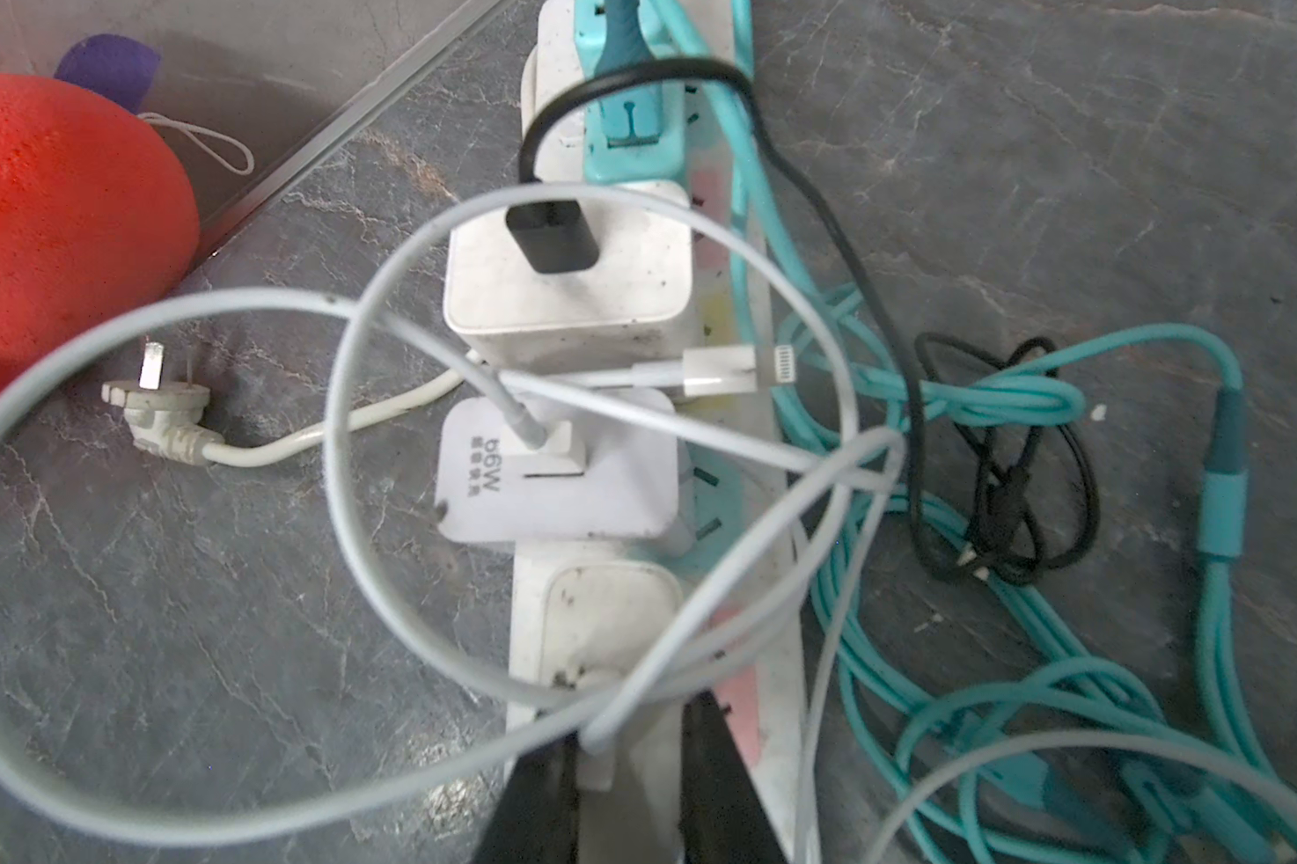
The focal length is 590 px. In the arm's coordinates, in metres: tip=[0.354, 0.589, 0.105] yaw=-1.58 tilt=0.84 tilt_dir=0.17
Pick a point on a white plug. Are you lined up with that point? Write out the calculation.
White plug: at (164, 406)
Where the gripper would land if lowered straight down: (628, 713)
Offset right in the image ≈ -0.193 m
Offset up in the image ≈ 0.083 m
Image right, in the arm's axes = (cos(yaw), sin(yaw)) = (cos(-1.58), sin(-1.58)) = (-0.009, -1.000)
Image up, in the arm's axes = (-sin(yaw), cos(yaw)) = (1.000, -0.009)
Move = offset right × image right + offset up × image up = -0.193 × (-0.009, -1.000) + 0.083 × (1.000, -0.009) = (0.085, 0.192) m
Target = tip + move = (0.354, 0.589) + (0.085, 0.192) = (0.439, 0.781) m
Distance to move = √(0.085² + 0.192²) = 0.210 m
Lined up (within 0.02 m)? 0.210 ≥ 0.02, so no
